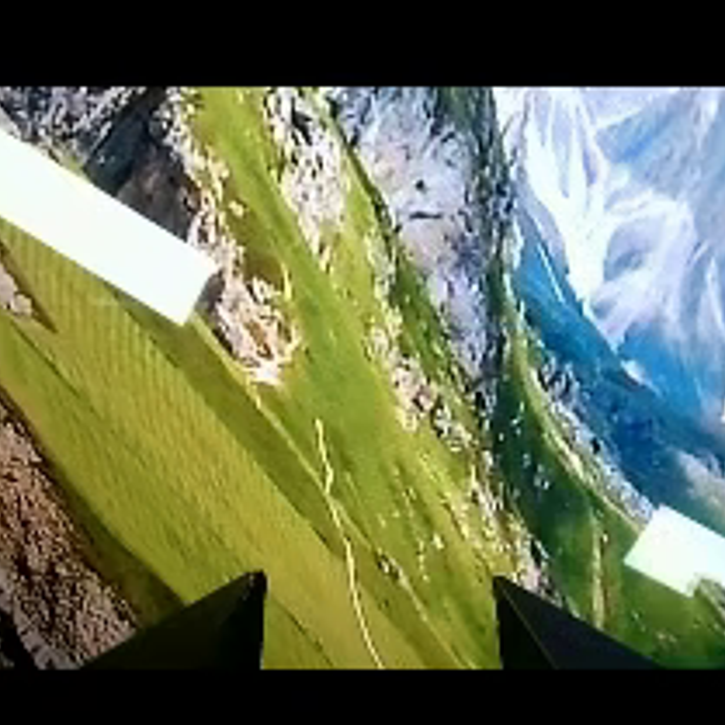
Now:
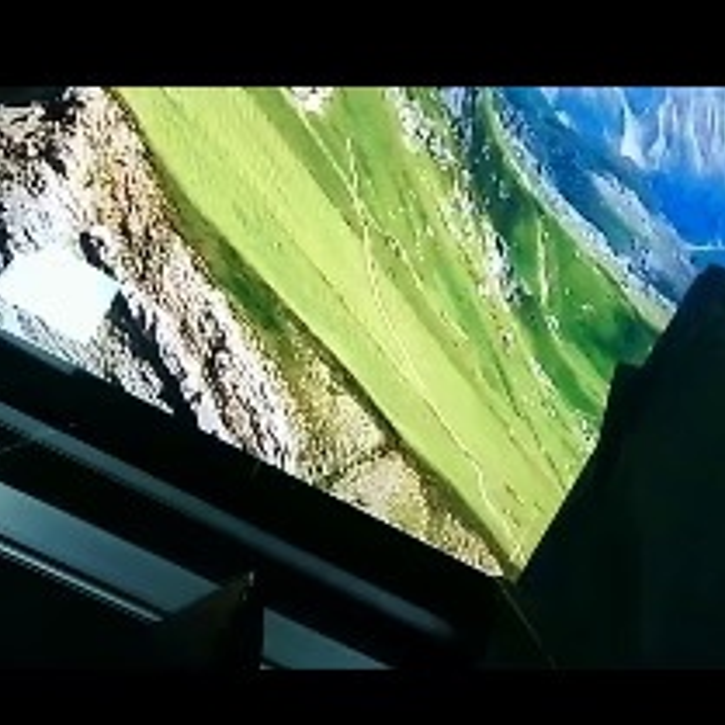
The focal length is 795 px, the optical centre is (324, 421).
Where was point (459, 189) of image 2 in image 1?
[477, 477]
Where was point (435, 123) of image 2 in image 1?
[442, 388]
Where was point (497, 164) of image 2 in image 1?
[533, 442]
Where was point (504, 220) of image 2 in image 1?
[543, 518]
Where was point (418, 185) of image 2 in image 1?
[418, 477]
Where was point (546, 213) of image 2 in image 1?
[605, 508]
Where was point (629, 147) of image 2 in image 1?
out of view
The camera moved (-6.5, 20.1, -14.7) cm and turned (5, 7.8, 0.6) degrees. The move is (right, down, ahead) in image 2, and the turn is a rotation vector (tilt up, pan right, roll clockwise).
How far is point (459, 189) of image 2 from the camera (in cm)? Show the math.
In image 1: (477, 477)
Lens distortion: small
With the camera's turn undone = (477, 477) rotated by (-5, -7.8, -0.6) degrees = (369, 545)
Disparity in y = 545 − 189 = 356 px
Pixels from centre = 545 − 421 = 124 px
Depth = (focal length × move down − pixels from centre × move ahead) ÷ disparity = (795 × 20.1 − 124 × (-14.7)) ÷ 356 = (15979.5 − (-1822.8)) ÷ 356 = 17802.3 ÷ 356 = 50.0 cm
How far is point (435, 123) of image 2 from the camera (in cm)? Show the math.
In image 1: (442, 388)
Lens distortion: small
With the camera's turn undone = (442, 388) rotated by (-5, -7.8, -0.6) degrees = (333, 457)
Disparity in y = 457 − 123 = 334 px
Pixels from centre = 457 − 421 = 36 px
Depth = (focal length × move down − pixels from centre × move ahead) ÷ disparity = (795 × 20.1 − 36 × (-14.7)) ÷ 334 = (15979.5 − (-529.2)) ÷ 334 = 16508.7 ÷ 334 = 49.4 cm
